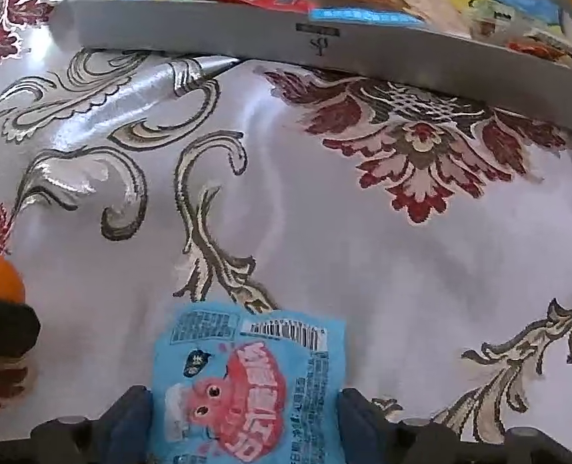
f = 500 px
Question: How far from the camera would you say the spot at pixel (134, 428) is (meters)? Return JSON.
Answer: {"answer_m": 0.11}

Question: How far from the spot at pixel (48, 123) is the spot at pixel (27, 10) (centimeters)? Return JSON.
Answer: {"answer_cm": 17}

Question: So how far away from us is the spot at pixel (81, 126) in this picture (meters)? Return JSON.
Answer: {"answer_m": 0.22}

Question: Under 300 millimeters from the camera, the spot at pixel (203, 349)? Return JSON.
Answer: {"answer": true}

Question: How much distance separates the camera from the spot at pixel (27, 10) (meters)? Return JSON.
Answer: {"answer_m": 0.31}

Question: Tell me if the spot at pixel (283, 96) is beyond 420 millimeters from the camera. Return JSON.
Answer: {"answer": false}

